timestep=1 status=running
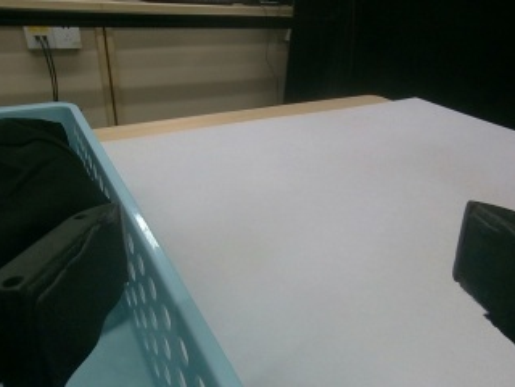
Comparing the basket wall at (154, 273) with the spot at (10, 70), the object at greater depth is the spot at (10, 70).
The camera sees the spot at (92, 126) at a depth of one hundred forty-two centimetres.
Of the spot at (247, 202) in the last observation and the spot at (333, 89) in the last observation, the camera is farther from the spot at (333, 89) in the last observation.
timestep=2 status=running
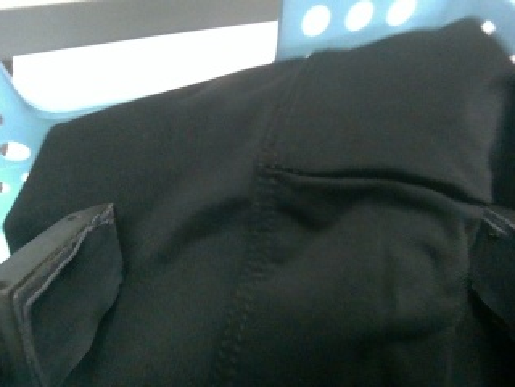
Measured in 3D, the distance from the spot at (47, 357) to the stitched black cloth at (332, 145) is eight centimetres.
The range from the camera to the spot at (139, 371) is eight centimetres.
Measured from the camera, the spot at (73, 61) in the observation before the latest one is one hundred twenty-seven centimetres away.
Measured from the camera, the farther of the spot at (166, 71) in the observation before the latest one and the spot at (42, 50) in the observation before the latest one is the spot at (166, 71) in the observation before the latest one.
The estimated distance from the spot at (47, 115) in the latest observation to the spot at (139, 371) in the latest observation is eight centimetres.
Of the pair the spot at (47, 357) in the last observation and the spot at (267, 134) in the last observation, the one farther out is the spot at (267, 134) in the last observation.
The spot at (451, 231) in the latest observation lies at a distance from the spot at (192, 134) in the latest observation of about eight centimetres.
